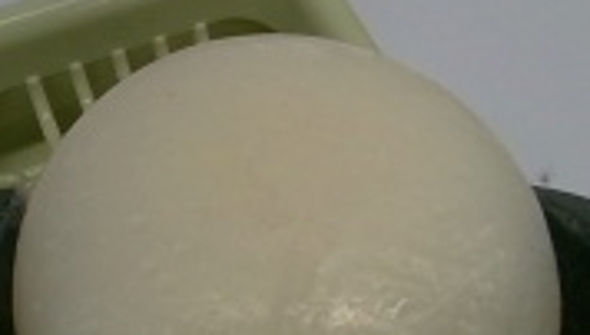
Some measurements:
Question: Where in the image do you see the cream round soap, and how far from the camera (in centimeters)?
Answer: (283, 306), 7.1 cm

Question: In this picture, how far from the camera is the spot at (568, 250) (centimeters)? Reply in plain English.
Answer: The depth is 9.0 cm.

